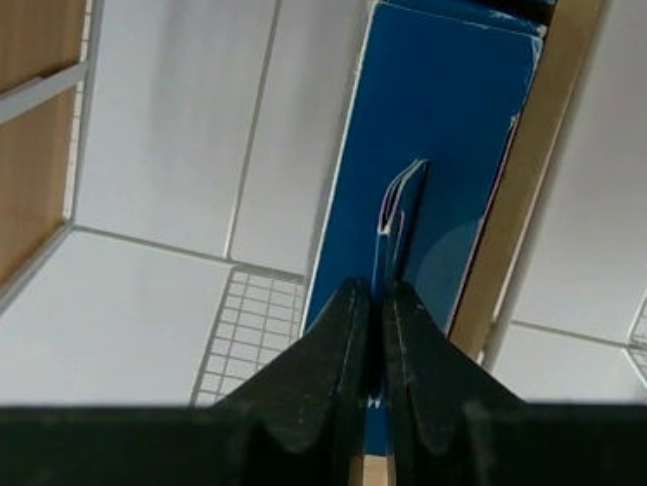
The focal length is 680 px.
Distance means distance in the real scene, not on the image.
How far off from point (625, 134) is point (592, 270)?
0.260 feet

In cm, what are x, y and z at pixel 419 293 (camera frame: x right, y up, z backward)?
(2.1, -1.1, -15.0)

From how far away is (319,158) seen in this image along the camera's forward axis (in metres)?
0.351

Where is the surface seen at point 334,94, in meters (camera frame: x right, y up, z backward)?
(0.006, 0.074, -0.336)

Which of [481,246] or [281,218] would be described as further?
[281,218]

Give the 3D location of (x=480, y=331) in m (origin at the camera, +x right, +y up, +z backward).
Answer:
(0.038, -0.021, -0.162)

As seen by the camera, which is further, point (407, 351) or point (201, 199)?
point (201, 199)

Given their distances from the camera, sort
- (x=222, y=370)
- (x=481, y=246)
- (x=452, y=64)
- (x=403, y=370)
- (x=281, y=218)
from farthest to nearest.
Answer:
(x=281, y=218), (x=222, y=370), (x=481, y=246), (x=452, y=64), (x=403, y=370)

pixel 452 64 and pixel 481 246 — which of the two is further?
pixel 481 246

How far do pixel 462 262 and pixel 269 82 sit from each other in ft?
0.701

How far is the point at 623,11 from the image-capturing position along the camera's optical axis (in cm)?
31.7

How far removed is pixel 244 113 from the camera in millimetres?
342

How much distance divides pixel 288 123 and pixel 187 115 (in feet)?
0.164

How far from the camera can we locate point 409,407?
7.9 cm

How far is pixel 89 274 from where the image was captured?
341mm

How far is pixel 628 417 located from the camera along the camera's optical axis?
32 millimetres

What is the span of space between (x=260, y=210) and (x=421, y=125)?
236mm

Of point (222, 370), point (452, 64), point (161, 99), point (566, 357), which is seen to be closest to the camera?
point (452, 64)

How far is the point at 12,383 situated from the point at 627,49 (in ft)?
1.026

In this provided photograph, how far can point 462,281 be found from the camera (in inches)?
5.87

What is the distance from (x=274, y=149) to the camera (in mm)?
349

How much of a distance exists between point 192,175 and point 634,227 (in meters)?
0.239

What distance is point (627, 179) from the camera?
1.150 ft
